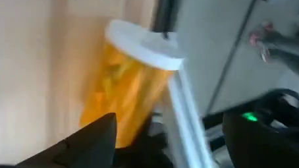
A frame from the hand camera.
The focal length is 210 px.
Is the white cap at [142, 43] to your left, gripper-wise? yes
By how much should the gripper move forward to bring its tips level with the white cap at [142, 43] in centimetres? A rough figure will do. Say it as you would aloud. three centimetres
